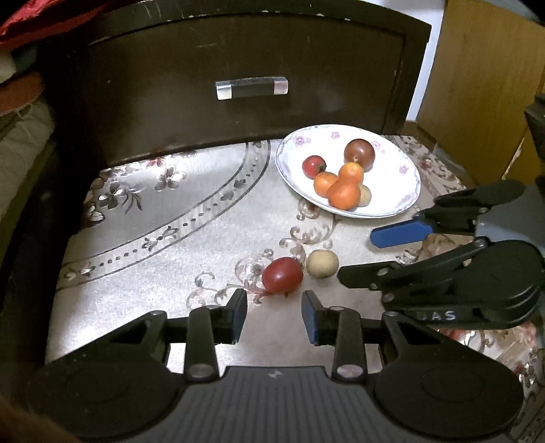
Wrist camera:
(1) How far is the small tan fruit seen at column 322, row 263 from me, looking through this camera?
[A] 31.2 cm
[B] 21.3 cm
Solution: B
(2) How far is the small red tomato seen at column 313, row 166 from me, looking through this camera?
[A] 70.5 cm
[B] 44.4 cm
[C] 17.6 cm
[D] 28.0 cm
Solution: D
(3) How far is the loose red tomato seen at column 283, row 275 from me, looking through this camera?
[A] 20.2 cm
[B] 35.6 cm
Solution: A
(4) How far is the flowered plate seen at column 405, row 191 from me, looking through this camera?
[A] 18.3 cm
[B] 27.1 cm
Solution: B
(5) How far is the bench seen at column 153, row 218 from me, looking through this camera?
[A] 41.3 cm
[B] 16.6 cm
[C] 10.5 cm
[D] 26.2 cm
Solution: D
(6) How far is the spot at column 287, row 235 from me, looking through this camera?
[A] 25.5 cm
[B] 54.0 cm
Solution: A
